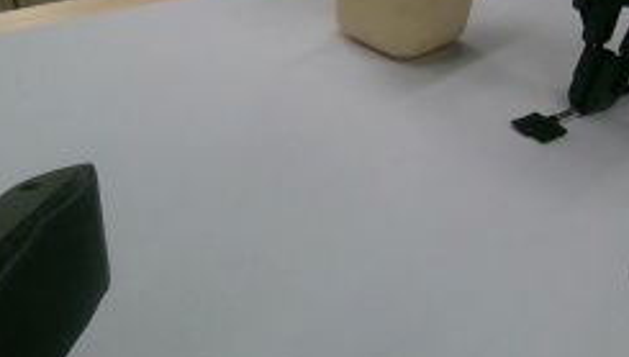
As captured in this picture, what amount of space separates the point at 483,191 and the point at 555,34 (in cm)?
23.8

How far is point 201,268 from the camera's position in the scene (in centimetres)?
23.5

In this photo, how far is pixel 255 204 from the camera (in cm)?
26.9

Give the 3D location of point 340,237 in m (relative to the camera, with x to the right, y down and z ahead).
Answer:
(0.012, 0.026, 0.254)

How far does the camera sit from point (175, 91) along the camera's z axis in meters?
0.348

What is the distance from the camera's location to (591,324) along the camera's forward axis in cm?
22.4

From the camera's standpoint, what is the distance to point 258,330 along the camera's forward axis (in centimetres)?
21.3

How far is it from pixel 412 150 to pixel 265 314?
0.138 meters

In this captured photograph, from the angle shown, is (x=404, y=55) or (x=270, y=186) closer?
(x=270, y=186)

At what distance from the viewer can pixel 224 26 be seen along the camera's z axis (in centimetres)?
42.9

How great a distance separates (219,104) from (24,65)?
0.455 feet

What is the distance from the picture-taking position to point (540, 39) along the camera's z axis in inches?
17.60

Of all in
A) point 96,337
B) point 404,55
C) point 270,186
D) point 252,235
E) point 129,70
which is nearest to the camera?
point 96,337

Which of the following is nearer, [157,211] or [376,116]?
[157,211]

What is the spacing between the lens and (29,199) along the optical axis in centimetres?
7.8

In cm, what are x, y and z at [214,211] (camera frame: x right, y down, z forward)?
(-4.7, 1.5, 26.3)

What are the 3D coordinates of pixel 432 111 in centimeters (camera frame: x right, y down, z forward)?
(7.4, -4.2, 34.8)

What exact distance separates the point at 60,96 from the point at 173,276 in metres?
0.169

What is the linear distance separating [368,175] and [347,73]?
113 millimetres

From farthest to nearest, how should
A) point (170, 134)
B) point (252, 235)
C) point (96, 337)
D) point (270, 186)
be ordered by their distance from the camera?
point (170, 134) → point (270, 186) → point (252, 235) → point (96, 337)

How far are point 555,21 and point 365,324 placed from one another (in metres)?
0.377

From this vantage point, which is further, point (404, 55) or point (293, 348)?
point (404, 55)

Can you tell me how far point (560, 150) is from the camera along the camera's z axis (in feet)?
1.055
